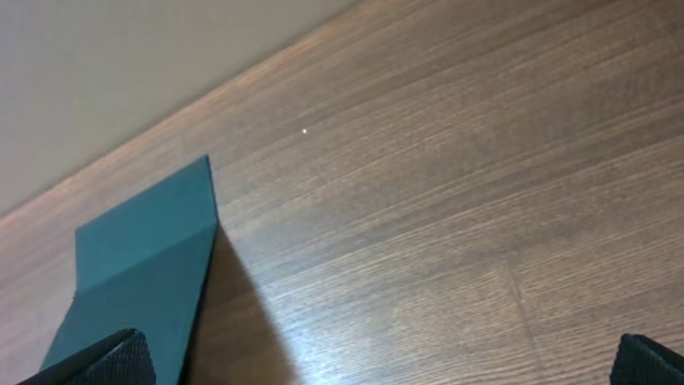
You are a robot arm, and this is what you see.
[request] closer one? point (596, 47) / point (131, 118)
Reply in plain English.
[reply] When point (596, 47) and point (131, 118) are compared by distance to the camera, the closer is point (596, 47).
[request] which of point (422, 37) and point (537, 246) does the camera see from farther away
Reply in plain English.
[reply] For point (422, 37) versus point (537, 246), the deeper object is point (422, 37).
[request] Is point (615, 55) nearer the camera than point (9, 44), or is it the reverse? Reply in plain English.
[reply] The nearer to the camera, of point (615, 55) and point (9, 44), is point (615, 55).
[request] Depth reading at point (675, 199)? Reply in plain English.
[reply] The camera sees point (675, 199) at a depth of 29.2 cm.
[request] Can you measure point (596, 47) to point (422, 37)? Reply in plain English.
[reply] The direct distance between point (596, 47) and point (422, 37) works out to 14.6 cm.
